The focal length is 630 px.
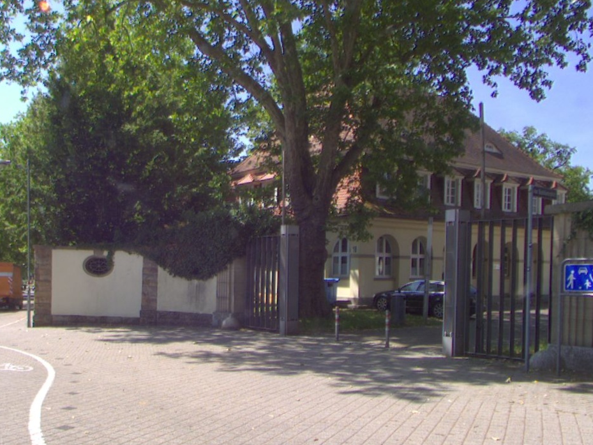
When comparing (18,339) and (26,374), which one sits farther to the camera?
(18,339)

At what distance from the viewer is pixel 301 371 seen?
11.0 metres

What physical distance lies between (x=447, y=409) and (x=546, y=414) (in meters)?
1.04

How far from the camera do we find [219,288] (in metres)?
19.8

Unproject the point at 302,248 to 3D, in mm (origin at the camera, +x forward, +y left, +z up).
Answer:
(21766, -165, -856)

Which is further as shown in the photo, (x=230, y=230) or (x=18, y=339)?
(x=230, y=230)

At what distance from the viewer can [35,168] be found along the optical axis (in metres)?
24.0

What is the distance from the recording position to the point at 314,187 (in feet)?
71.9

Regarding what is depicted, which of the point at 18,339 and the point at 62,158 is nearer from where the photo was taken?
the point at 18,339

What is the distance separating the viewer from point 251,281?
64.1 feet

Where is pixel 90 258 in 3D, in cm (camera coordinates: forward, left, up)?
(2155, 736, -121)

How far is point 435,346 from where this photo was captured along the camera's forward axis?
52.3 ft

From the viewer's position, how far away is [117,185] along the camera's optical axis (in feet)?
71.4

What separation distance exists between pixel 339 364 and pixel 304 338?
5.18m

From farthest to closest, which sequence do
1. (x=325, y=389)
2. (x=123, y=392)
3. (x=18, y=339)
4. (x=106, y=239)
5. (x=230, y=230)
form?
(x=106, y=239), (x=230, y=230), (x=18, y=339), (x=325, y=389), (x=123, y=392)

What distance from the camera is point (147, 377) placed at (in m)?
9.56

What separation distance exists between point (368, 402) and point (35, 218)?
19.7 meters

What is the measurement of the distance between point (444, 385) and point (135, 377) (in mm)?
4735

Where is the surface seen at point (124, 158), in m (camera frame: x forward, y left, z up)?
(21.55, 6.02, 2.21)

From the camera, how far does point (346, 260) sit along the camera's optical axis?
30447 mm

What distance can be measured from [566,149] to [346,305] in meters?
29.0

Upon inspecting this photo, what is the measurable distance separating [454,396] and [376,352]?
18.8 ft

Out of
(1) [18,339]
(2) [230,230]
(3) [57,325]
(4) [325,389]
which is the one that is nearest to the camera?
(4) [325,389]
